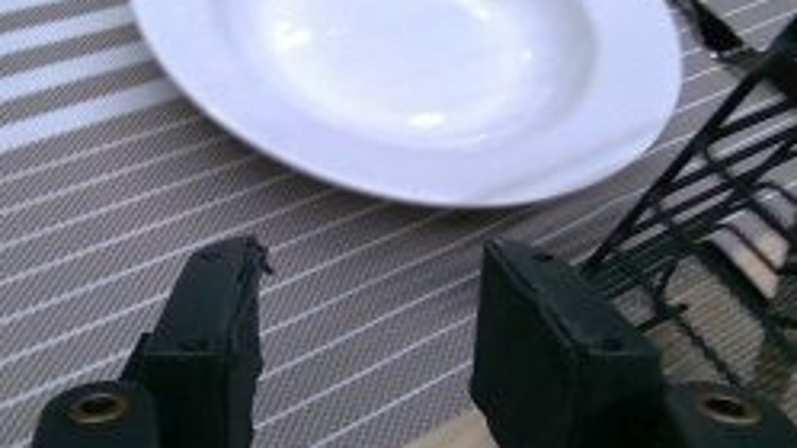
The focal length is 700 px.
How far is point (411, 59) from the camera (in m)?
0.278
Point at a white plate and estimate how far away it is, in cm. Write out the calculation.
Pixel: (411, 27)
Endpoints: (148, 43), (676, 43)
Span in the image = 676 - 148 = 528 px
Physical span ≈ 19.6 cm
Depth = focal length × physical span / span in the image = 700 × 19.6 / 528 = 26.0 cm
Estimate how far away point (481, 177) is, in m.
0.220
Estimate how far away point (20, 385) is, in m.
0.196
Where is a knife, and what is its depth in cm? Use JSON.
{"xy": [734, 52], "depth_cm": 31.9}
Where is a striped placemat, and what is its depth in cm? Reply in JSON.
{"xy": [14, 180], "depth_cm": 23.2}
